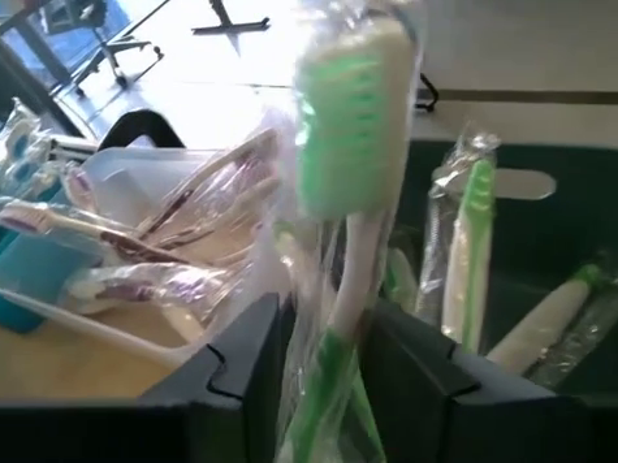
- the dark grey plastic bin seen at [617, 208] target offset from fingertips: Right 111 millimeters, up 11 millimeters, forward 50 millimeters
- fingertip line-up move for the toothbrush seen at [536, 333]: Right 85 millimeters, down 36 millimeters
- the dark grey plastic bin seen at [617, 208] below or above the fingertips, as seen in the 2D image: Above
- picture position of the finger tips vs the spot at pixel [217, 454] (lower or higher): Higher
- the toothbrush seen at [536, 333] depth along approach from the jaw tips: 40 millimeters
